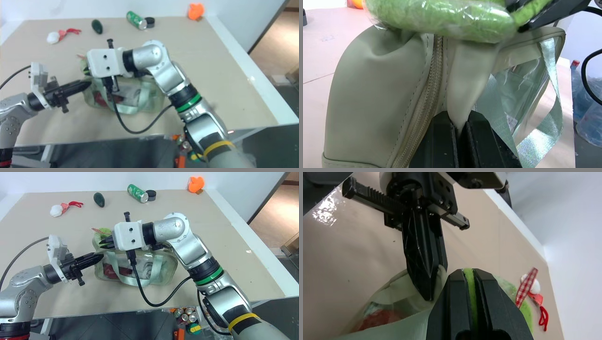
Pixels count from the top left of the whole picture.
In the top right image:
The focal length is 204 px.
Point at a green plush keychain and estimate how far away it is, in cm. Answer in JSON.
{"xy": [437, 8], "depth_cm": 6.5}
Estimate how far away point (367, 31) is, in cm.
10.7
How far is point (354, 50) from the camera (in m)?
0.103
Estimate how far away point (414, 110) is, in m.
0.094
